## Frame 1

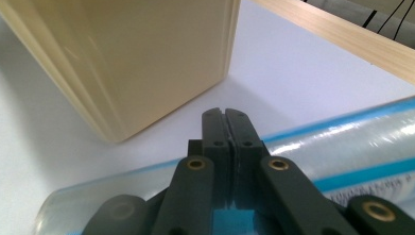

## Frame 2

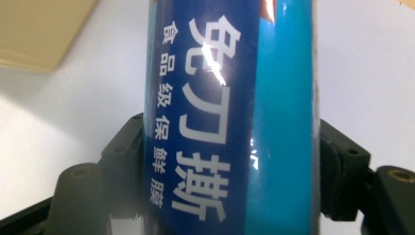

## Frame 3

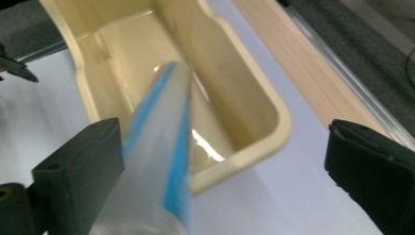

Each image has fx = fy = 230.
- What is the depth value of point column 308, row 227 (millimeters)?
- 322 mm
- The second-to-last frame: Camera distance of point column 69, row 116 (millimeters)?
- 256 mm
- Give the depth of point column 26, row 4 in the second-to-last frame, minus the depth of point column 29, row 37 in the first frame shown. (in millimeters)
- 75 mm
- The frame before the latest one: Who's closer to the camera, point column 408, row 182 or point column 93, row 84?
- point column 408, row 182
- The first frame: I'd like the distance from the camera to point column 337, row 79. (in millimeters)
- 238 mm
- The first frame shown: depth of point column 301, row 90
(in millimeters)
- 229 mm
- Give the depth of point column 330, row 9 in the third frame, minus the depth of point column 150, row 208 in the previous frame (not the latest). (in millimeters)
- 1271 mm
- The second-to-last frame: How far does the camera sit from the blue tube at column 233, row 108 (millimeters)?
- 58 mm
